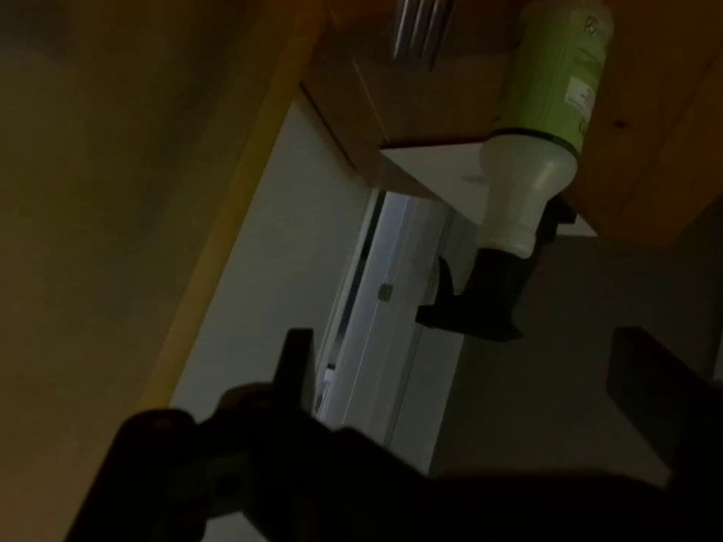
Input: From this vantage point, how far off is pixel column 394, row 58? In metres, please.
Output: 0.525 metres
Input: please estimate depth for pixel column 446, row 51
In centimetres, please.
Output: 49.2 centimetres
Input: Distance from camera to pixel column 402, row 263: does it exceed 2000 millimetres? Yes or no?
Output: no
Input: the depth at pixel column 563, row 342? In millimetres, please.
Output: 1898 millimetres
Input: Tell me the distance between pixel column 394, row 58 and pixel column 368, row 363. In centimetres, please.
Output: 118.2 centimetres
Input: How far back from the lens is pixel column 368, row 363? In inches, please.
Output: 63.3 inches
